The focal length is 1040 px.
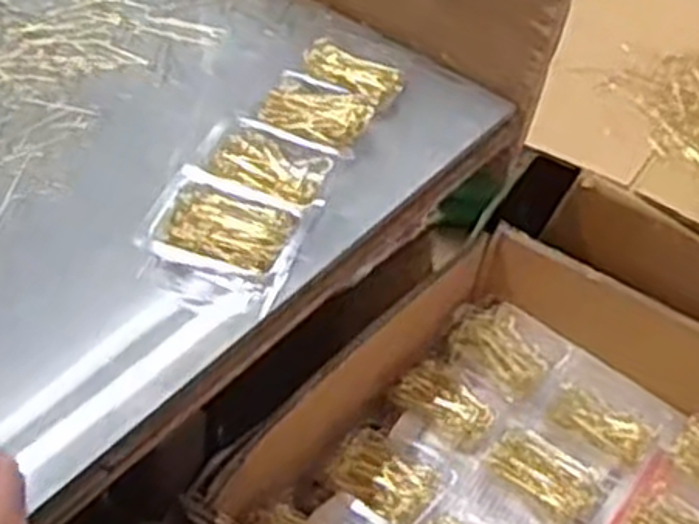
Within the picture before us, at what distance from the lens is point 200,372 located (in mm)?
573

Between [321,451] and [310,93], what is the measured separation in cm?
25.4

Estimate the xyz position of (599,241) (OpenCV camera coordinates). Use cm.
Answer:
(19.8, -1.6, 85.2)

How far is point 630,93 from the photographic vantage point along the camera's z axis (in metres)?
0.951

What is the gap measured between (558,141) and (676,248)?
129mm

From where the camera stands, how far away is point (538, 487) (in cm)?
70.7

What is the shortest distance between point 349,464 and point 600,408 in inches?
7.27

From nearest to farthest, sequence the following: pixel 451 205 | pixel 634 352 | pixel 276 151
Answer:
pixel 276 151 < pixel 634 352 < pixel 451 205

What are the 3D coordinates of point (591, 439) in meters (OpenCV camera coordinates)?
(0.169, 0.125, 0.747)

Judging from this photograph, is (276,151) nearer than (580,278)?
Yes

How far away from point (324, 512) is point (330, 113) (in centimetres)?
27.5

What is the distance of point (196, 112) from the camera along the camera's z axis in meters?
0.735

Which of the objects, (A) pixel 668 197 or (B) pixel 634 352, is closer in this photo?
(B) pixel 634 352

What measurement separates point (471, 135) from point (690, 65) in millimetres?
340

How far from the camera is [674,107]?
37.44 inches

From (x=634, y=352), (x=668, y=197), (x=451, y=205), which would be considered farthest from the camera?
(x=451, y=205)

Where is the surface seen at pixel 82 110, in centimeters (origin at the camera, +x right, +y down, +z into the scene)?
(-18.8, -10.7, 72.6)

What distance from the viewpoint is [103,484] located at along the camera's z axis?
529 mm

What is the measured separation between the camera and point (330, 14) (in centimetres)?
84.4

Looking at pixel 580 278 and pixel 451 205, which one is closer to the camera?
pixel 580 278

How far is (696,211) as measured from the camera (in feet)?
2.801

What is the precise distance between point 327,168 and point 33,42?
0.266 metres

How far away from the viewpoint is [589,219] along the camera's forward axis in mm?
853
